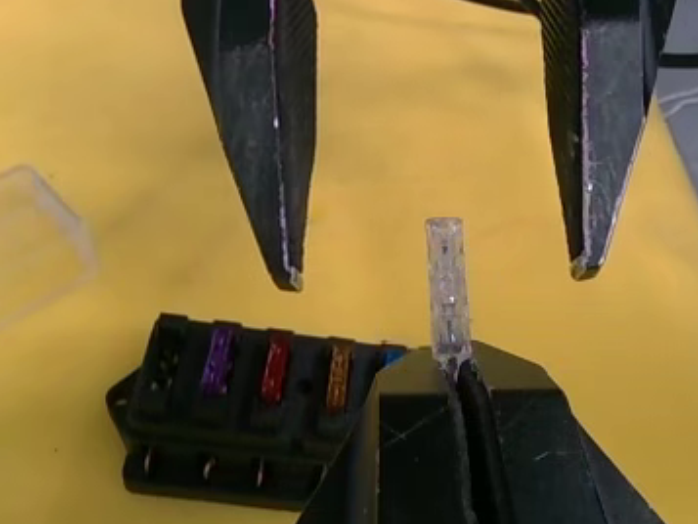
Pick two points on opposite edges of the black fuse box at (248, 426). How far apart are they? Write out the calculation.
Actual size ≈ 4.7 cm
Endpoints: (238, 504), (261, 331)
Size in the image = √((261 − 238)² + (504 − 331)²) = 175 px
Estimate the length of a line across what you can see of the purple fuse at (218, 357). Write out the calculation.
Actual size ≈ 1.9 cm
Endpoints: (212, 396), (224, 327)
Size in the image = √((224 − 212)² + (396 − 327)²) = 70 px
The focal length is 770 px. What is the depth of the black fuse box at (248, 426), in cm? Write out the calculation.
Depth = focal length × actual size / size in the image = 770 × 4.7 / 175 = 20.7 cm
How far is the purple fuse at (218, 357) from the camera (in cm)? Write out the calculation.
Depth = focal length × actual size / size in the image = 770 × 1.9 / 70 = 20.9 cm
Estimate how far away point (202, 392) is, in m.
0.201
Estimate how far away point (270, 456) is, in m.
0.204
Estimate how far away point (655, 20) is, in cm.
10.0
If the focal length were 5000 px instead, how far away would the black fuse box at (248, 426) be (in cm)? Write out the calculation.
Depth = focal length × actual size / size in the image = 5000 × 4.7 / 175 = 134.3 cm
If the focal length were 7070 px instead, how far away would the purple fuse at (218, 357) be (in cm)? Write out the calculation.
Depth = focal length × actual size / size in the image = 7070 × 1.9 / 70 = 191.9 cm
